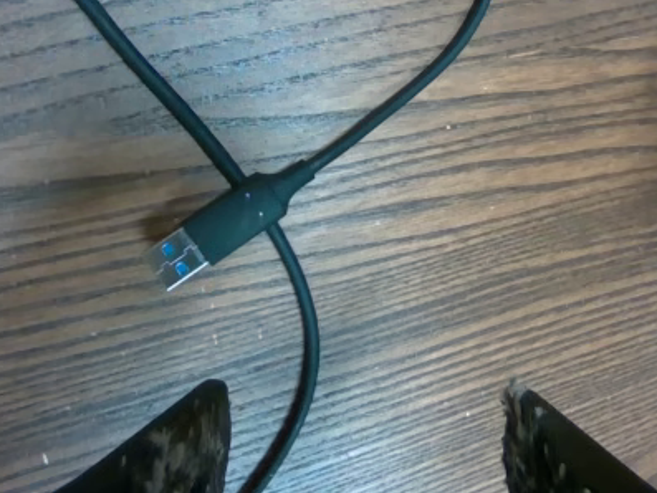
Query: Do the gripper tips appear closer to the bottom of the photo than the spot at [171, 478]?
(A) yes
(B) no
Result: (B)
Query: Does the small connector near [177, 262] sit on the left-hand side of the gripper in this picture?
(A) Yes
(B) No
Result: (A)
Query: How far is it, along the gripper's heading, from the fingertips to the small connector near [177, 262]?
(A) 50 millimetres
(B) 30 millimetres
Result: (A)
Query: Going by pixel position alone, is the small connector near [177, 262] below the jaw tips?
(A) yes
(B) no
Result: (B)
